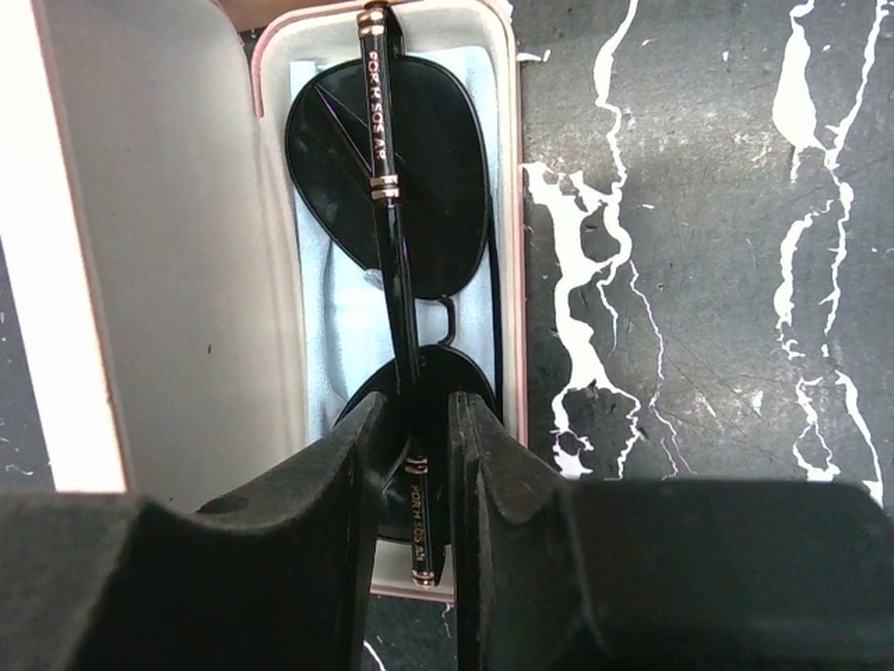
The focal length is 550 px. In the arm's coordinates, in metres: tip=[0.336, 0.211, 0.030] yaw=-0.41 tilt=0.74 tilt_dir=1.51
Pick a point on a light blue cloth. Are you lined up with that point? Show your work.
Light blue cloth: at (345, 318)
Spot straight below the gripper: (418, 402)
Offset right in the image ≈ -0.024 m
Offset up in the image ≈ 0.021 m
Image right, in the arm's axes = (cos(yaw), sin(yaw)) = (cos(-0.41), sin(-0.41)) = (0.917, -0.399)
Image up, in the arm's axes = (-sin(yaw), cos(yaw)) = (0.399, 0.917)
Move = offset right * image right + offset up * image up = -0.024 * (0.917, -0.399) + 0.021 * (0.399, 0.917) = (-0.014, 0.029) m
Target = tip + move = (0.336, 0.211) + (-0.014, 0.029) = (0.322, 0.240) m
Length of the move = sqrt((-0.014)^2 + 0.029^2) = 0.032 m
Lined up (within 0.02 m)? 0.032 >= 0.02, so no
